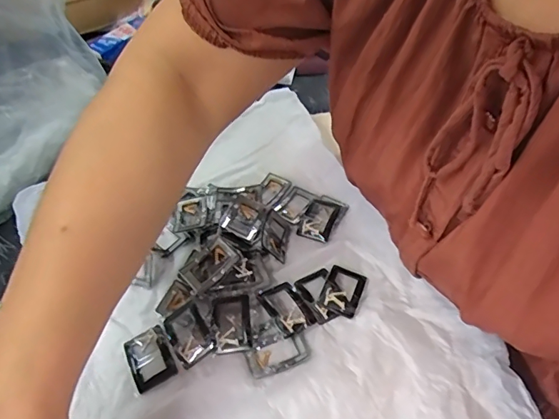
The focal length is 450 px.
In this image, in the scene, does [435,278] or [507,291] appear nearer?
[507,291]

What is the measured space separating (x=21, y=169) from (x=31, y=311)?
1.043 feet

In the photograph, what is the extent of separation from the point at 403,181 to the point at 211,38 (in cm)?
14.1

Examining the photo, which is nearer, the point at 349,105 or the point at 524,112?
the point at 524,112

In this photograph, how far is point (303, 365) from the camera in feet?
1.00

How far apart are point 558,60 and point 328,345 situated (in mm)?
220

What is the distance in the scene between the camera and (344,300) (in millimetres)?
333

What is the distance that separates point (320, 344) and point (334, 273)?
0.06 m

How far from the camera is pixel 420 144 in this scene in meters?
0.25

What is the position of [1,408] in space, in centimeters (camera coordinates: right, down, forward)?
(-11.7, 8.4, 19.1)

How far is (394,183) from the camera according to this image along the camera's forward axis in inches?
10.89

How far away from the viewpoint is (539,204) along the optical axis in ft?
0.66

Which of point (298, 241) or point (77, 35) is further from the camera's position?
point (77, 35)

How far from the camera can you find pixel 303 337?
321mm

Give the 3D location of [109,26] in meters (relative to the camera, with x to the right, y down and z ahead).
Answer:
(-0.289, -0.313, 0.769)

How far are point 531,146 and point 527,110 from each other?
1.7 centimetres

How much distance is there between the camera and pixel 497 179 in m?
0.21

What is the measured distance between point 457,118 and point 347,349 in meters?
0.17

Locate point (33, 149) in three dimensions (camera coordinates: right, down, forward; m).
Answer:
(-0.259, -0.063, 0.478)

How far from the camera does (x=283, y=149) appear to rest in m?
0.45

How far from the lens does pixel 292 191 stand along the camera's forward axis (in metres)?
0.42

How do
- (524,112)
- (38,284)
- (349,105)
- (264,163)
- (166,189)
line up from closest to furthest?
(524,112) < (38,284) < (166,189) < (349,105) < (264,163)

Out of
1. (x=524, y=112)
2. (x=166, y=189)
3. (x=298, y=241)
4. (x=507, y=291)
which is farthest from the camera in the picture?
(x=298, y=241)
